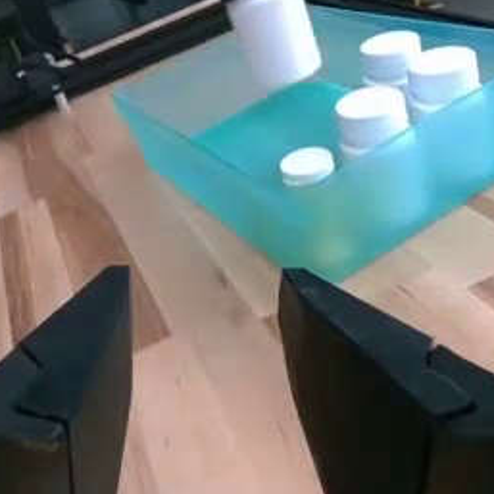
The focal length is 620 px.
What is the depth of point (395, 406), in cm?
6.5
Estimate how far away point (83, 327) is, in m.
0.081
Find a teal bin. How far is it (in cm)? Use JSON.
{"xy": [218, 127], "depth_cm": 54.6}
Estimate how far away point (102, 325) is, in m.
0.082
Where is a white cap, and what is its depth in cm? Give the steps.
Position in the image: (308, 164)
Endpoints: (281, 172), (333, 159)
Apparent size = sqrt((333 - 281)**2 + (172 - 159)**2) = 54 px
Physical size ~ 2.7 cm
Distance = focal length * physical size / apparent size = 620 * 2.7 / 54 = 31.0 cm
